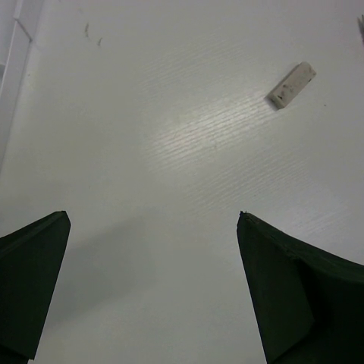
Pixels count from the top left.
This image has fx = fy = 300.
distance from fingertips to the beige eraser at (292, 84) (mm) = 256
